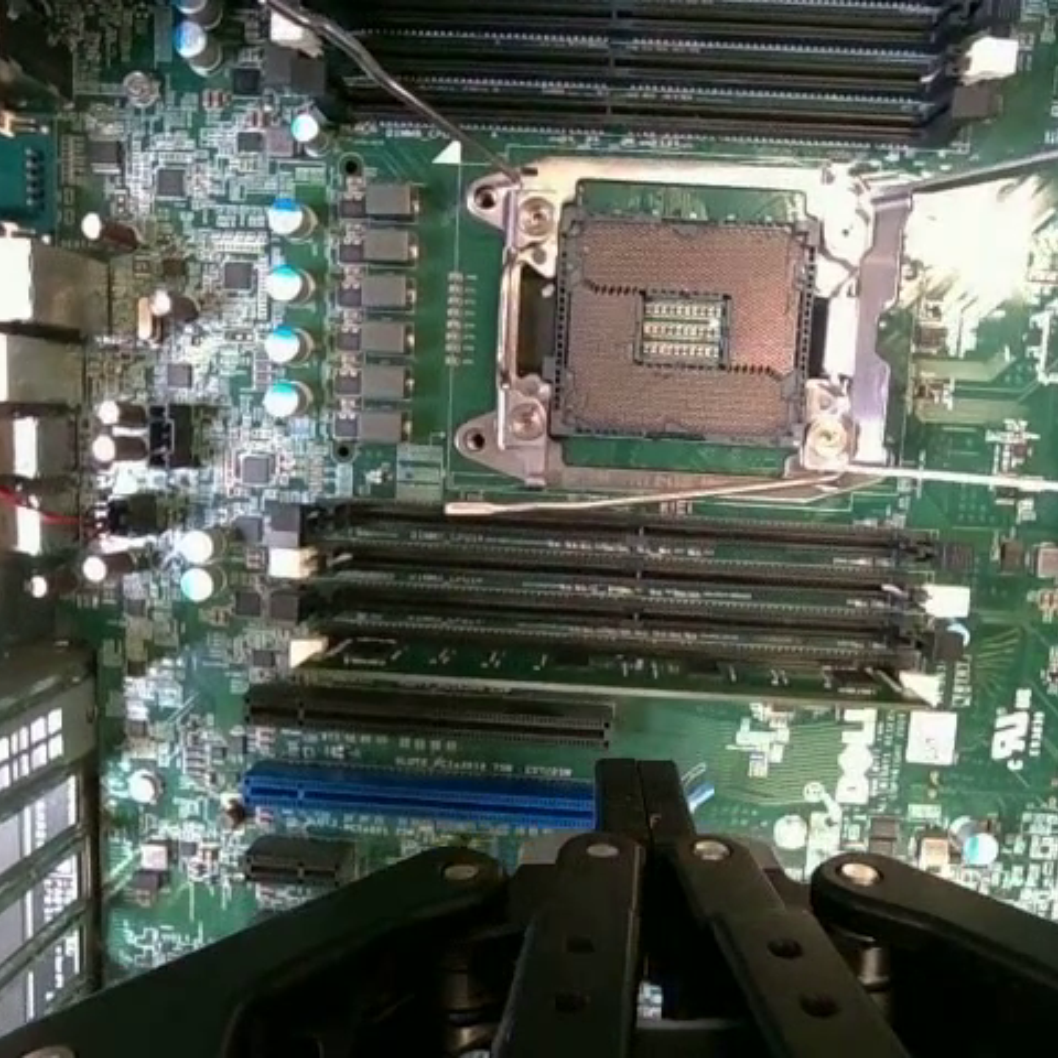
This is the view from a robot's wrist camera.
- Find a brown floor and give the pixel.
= Brown floor not found.
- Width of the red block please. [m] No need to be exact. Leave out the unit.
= Not in this picture.
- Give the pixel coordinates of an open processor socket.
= (671, 331)
